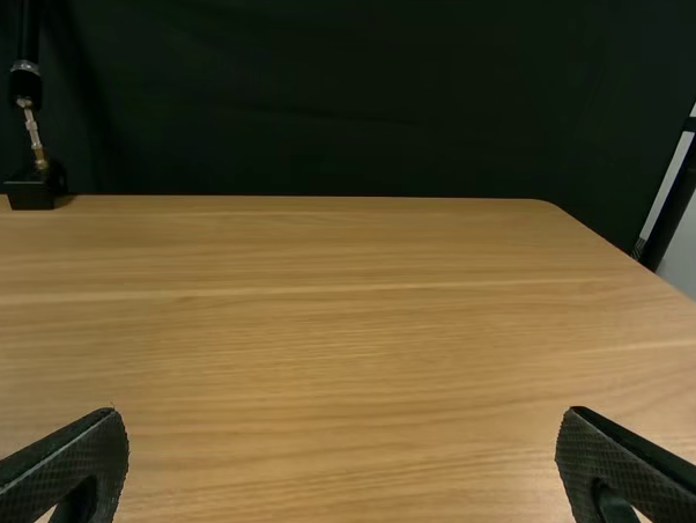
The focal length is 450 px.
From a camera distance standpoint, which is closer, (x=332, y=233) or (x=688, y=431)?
(x=688, y=431)

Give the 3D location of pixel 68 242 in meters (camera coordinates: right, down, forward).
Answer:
(-0.291, -0.020, 0.458)

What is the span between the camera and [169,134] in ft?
2.07

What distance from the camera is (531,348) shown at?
37.7cm

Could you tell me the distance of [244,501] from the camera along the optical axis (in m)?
0.24

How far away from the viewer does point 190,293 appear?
0.40 metres

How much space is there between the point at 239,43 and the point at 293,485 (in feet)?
1.78

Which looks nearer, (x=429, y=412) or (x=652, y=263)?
(x=429, y=412)

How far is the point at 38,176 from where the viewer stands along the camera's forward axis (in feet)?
1.71

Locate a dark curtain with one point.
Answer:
[321,93]

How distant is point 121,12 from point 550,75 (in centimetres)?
58.4

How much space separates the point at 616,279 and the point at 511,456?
0.996 feet

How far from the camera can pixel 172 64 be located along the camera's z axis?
589 millimetres

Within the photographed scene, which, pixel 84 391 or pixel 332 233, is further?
pixel 332 233

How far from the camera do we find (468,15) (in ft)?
1.97

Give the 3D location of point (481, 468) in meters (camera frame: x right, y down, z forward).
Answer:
(0.082, 0.126, 0.273)

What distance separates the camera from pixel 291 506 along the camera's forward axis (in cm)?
23.9

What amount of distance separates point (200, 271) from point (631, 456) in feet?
1.34
